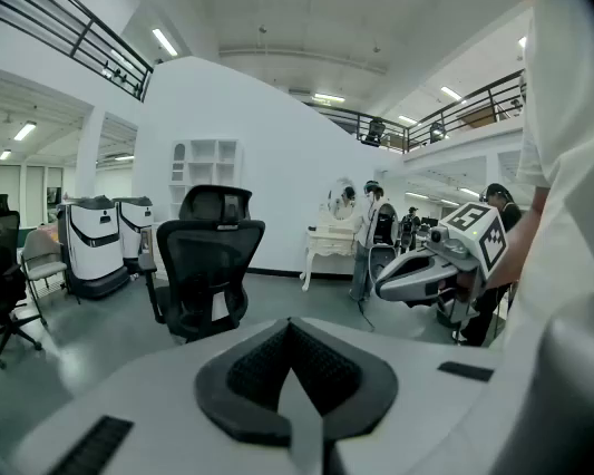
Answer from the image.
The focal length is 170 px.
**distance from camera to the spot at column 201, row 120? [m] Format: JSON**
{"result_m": 1.80}

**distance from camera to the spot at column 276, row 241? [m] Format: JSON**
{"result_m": 2.28}

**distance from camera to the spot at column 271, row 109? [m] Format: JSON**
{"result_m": 1.90}

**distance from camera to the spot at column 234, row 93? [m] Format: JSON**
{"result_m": 1.78}

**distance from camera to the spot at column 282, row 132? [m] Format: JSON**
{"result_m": 1.98}

